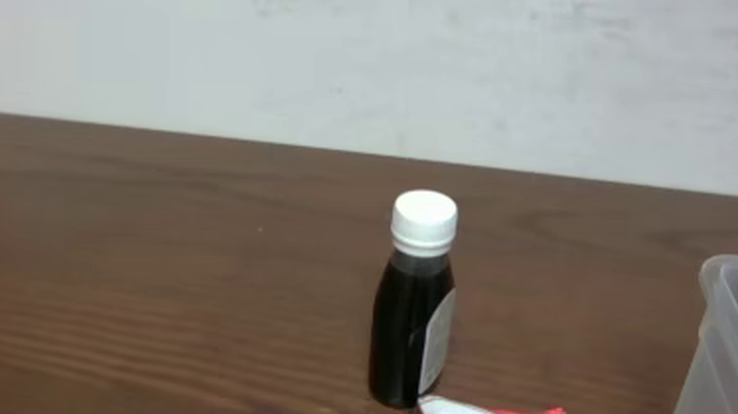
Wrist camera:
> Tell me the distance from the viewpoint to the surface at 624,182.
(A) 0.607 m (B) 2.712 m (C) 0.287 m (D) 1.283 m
A
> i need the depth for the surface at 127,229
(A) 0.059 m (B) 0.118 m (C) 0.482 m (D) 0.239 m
C
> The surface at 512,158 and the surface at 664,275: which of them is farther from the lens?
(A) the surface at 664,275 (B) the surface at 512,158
B
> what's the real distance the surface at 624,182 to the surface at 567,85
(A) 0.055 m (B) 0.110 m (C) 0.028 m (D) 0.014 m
B
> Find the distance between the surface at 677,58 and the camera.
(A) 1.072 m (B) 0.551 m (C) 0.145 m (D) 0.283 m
B
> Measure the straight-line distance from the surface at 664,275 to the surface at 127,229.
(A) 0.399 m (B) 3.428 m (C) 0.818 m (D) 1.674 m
A
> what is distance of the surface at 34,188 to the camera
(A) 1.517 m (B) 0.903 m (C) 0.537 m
C
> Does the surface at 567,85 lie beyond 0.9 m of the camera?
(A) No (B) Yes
A
